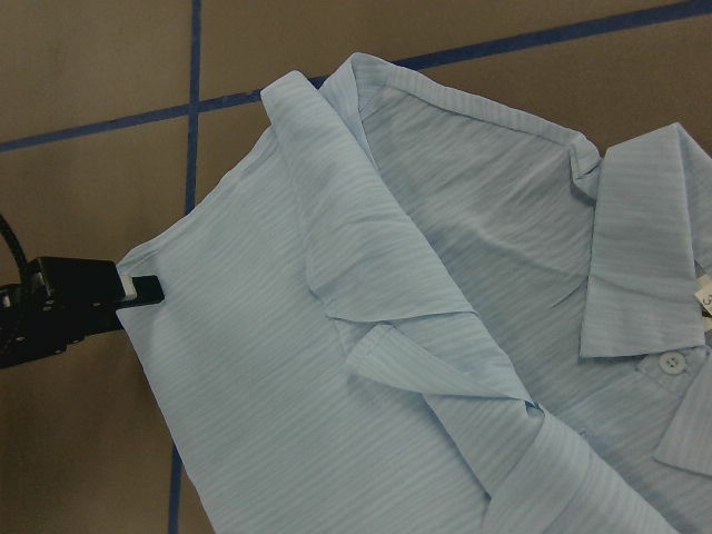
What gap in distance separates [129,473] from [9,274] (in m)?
0.232

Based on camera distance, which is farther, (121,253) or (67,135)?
(67,135)

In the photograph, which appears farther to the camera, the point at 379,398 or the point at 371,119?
the point at 371,119

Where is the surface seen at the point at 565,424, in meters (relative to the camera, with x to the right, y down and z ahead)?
(0.116, 0.089, 0.286)

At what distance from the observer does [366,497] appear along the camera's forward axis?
0.331 meters

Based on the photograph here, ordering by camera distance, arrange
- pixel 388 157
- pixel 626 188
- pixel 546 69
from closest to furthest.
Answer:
pixel 626 188
pixel 546 69
pixel 388 157

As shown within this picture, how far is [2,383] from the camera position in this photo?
47.5cm

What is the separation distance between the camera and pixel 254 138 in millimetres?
397

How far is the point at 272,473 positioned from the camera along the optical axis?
0.356m

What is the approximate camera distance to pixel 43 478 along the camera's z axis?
445 millimetres

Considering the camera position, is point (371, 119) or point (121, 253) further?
point (121, 253)

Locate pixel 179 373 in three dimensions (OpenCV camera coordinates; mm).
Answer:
(-137, 83, 396)

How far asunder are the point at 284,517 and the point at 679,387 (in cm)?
25.6

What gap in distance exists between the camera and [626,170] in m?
0.286

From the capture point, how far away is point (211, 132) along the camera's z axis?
1.351 feet

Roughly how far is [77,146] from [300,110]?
0.783 feet

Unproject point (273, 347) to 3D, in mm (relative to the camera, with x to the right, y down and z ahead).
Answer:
(-60, 59, 369)

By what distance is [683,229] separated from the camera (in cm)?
27.4

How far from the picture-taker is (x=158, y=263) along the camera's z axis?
0.418 m

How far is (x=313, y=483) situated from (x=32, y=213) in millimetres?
368

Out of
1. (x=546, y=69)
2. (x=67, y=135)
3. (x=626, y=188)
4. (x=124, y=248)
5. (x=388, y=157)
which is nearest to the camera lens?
(x=626, y=188)

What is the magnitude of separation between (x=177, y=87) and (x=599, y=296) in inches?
14.19

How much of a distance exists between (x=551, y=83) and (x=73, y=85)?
0.424m
